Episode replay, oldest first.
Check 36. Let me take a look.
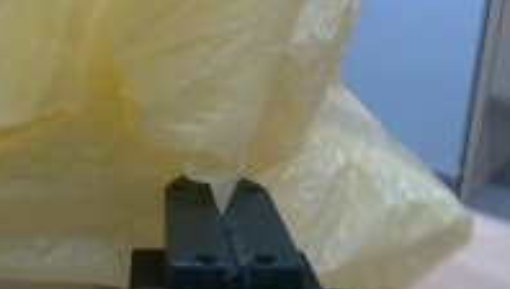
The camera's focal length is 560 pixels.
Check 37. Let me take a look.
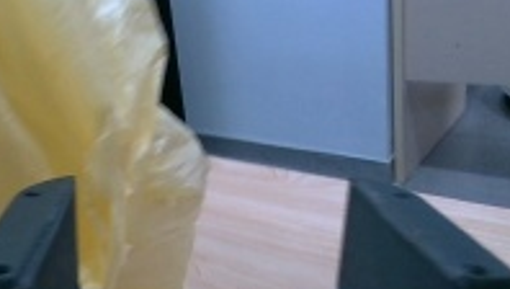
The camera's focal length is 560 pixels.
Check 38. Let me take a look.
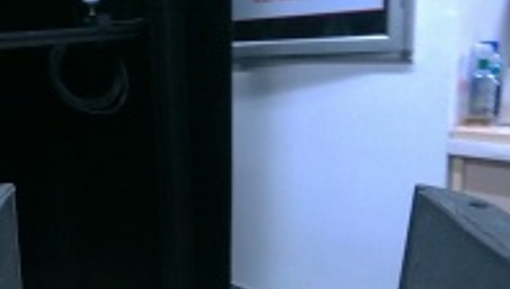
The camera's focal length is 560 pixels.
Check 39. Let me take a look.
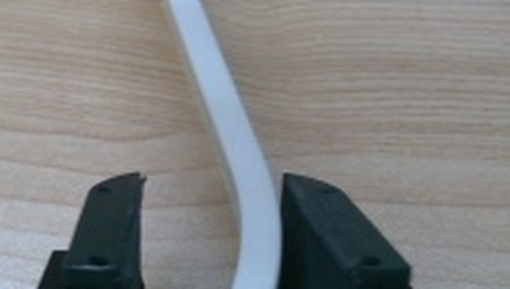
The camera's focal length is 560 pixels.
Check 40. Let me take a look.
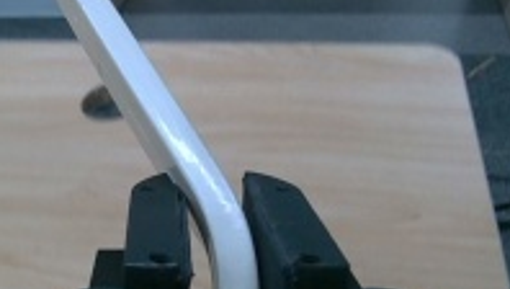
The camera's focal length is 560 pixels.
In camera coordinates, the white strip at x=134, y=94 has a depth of 4.5 in.
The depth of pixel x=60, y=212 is 13.1 in.
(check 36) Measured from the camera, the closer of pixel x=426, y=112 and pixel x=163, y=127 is pixel x=163, y=127.
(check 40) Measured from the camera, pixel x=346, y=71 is 17.2 in away.
